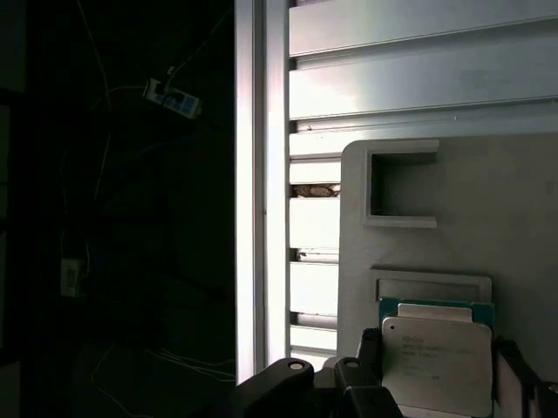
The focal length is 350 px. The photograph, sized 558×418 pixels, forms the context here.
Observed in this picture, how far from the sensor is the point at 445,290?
150 mm

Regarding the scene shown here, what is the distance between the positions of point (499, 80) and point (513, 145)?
0.038 metres

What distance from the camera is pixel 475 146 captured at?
145mm

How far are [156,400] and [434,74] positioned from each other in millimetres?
1348

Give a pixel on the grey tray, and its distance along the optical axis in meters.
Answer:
(514,219), 0.141 meters

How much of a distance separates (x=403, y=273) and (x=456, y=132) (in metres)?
0.073

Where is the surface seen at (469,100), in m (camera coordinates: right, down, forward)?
(0.091, -0.055, 0.163)

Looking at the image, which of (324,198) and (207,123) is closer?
(324,198)

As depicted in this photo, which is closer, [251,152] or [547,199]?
[547,199]

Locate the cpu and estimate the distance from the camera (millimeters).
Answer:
(436, 364), 147 millimeters

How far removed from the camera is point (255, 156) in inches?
8.34

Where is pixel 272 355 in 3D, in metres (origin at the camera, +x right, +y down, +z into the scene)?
(-0.003, 0.091, 0.224)

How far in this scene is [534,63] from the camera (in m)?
0.151

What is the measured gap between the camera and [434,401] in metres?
0.145

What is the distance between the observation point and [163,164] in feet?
3.538

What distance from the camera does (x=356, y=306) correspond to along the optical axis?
16.8 cm

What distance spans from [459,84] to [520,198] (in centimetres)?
6.1

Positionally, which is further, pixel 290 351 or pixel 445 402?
pixel 290 351

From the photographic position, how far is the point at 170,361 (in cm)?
115.3
